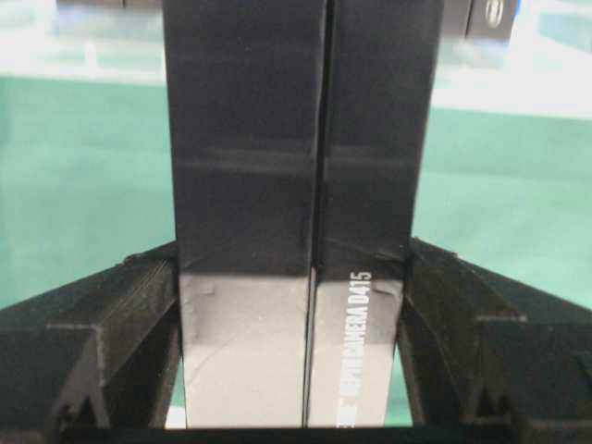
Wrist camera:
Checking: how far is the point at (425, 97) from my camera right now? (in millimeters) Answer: 115 mm
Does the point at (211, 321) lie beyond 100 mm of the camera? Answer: yes
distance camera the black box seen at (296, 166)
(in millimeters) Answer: 120 mm
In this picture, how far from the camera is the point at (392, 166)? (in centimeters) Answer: 12.1 cm
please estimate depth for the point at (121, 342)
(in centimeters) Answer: 10.3 cm
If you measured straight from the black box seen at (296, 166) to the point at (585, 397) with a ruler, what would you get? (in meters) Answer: 0.066 m
